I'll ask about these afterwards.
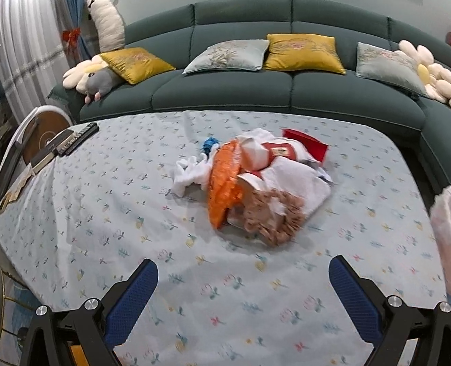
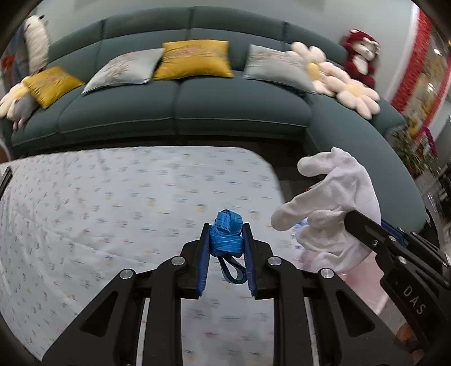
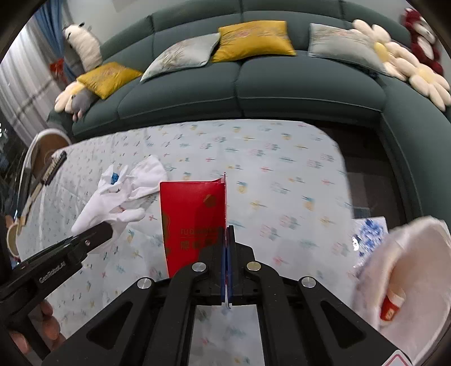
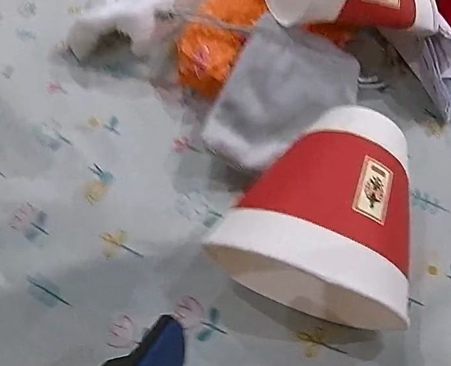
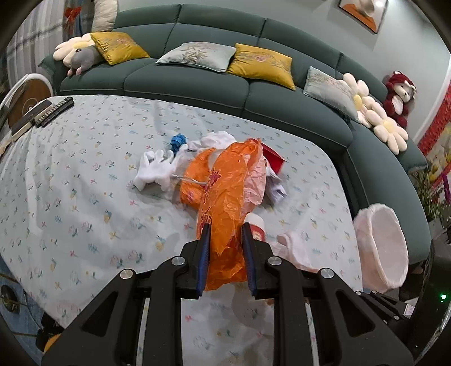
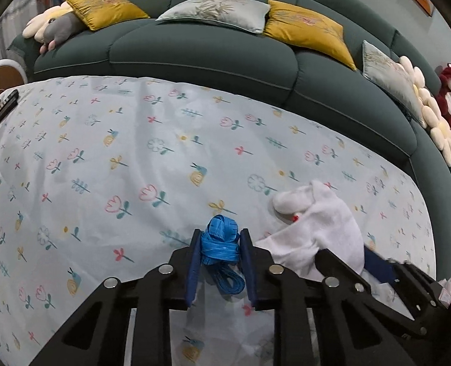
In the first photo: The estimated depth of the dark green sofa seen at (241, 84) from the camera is 88.4 cm.
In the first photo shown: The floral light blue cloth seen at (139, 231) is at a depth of 29.8 cm.
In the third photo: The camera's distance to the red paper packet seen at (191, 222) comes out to 12.6 cm.
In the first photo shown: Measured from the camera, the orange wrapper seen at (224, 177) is 27.1 cm away.
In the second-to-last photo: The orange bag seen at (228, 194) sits 11.2 cm from the camera.
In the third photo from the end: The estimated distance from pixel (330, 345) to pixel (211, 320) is 5.2 cm.
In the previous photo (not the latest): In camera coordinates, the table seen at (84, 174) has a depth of 25.1 cm.
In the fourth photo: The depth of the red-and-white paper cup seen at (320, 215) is 14.3 cm.
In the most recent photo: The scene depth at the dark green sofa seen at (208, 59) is 49.3 cm.
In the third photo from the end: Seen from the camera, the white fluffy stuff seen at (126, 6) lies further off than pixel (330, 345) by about 6.1 cm.
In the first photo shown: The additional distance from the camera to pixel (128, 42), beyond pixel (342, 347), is 127.5 cm.
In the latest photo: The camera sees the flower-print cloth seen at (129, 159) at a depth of 14.8 cm.
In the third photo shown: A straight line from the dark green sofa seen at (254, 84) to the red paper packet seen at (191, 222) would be 67.6 cm long.
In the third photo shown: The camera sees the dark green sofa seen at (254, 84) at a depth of 61.1 cm.
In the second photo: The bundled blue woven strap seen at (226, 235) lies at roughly 10.4 cm from the camera.
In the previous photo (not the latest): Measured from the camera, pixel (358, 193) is 70.6 cm away.
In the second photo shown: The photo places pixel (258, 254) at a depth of 8.5 cm.
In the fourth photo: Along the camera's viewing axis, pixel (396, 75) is 23.9 cm out.
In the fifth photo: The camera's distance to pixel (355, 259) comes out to 25.9 cm.
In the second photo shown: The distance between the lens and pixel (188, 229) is 27.9 cm.
